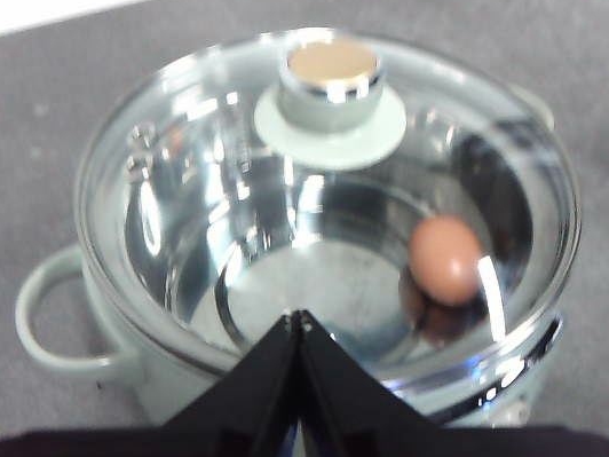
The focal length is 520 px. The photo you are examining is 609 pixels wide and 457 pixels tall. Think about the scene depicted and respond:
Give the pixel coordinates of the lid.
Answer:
[197, 178]

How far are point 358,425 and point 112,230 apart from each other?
199 millimetres

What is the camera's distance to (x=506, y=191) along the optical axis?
10.60 inches

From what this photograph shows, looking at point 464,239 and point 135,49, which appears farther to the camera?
point 135,49

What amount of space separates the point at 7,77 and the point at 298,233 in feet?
1.486

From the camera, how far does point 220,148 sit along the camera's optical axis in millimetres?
309

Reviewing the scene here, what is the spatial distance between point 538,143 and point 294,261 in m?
0.178

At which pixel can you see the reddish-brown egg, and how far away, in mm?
[444,257], 294 mm

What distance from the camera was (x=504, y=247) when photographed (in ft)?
0.870

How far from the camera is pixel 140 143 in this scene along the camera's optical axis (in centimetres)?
28.0

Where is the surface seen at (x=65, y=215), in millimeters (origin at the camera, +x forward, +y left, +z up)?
(450, 207, 11)

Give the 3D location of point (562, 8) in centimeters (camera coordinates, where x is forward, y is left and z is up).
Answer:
(65.4, -32.2, 27.5)

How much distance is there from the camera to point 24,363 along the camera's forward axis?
1.153 feet

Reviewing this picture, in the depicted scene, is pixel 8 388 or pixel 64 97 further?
pixel 64 97

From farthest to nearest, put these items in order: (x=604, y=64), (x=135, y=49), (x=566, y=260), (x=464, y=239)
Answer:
(x=135, y=49)
(x=604, y=64)
(x=464, y=239)
(x=566, y=260)

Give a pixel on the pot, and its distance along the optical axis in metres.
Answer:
(141,371), 0.226 metres

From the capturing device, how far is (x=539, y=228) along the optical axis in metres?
0.237

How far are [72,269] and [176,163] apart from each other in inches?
3.13

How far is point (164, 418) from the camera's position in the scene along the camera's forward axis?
258 millimetres

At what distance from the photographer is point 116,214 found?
0.257 meters
